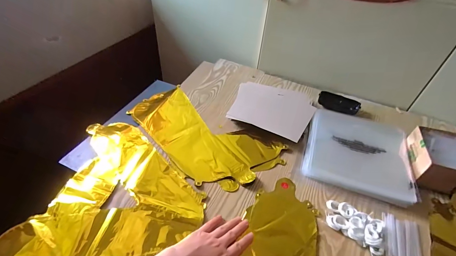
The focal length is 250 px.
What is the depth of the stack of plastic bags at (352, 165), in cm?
57.6
